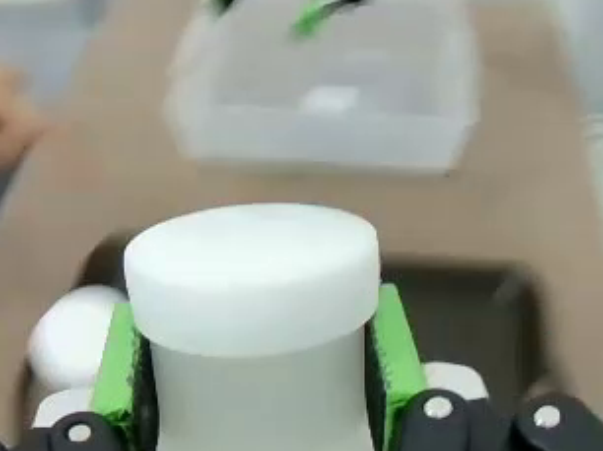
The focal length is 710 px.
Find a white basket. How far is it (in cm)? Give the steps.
Pixel: (375, 91)
Edges: (172, 68), (477, 83)
Apparent span = sqrt((477 - 172)^2 + (83 - 68)^2) = 305 px
Actual span ≈ 29.8 cm
Depth = focal length * actual span / apparent span = 710 * 29.8 / 305 = 69.4 cm
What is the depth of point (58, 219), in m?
0.669
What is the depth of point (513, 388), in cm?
50.3
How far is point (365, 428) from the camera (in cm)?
12.7
